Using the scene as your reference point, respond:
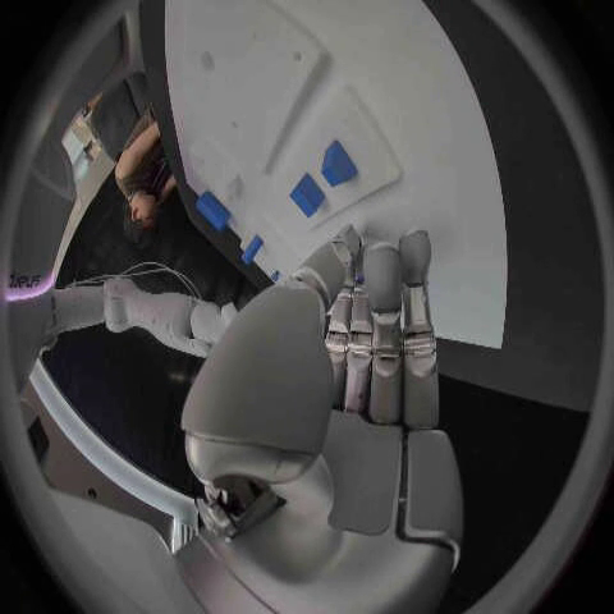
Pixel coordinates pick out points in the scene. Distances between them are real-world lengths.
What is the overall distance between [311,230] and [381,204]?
0.084 metres

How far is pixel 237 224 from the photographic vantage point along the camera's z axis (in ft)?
0.918

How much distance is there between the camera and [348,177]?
0.089m

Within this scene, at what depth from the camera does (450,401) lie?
1.278 ft

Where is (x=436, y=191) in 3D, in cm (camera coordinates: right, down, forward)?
(7.3, -5.4, 7.6)

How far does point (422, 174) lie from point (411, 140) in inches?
0.69

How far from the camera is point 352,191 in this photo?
105 millimetres

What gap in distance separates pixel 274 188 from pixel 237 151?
5.0 cm

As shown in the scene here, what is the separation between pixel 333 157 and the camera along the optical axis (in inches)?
3.22

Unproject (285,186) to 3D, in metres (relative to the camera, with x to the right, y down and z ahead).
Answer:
(-0.021, -0.088, 0.141)

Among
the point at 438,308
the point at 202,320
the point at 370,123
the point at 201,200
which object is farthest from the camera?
the point at 202,320

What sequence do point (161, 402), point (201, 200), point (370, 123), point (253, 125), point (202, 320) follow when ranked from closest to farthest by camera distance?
point (370, 123) → point (253, 125) → point (201, 200) → point (202, 320) → point (161, 402)

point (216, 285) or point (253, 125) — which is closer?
point (253, 125)

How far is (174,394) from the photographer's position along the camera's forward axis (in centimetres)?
101.5

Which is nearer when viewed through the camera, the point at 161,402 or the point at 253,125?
the point at 253,125

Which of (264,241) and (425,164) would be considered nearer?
(425,164)

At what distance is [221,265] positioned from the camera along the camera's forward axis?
1.217 meters

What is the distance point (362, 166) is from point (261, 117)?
8.0 centimetres

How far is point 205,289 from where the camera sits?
1.175m

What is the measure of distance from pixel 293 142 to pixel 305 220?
0.210 ft

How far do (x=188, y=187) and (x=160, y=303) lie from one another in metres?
0.238

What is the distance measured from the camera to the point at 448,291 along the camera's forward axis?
12.1 cm

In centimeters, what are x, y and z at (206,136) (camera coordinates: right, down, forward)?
(-11.2, -15.0, 13.5)
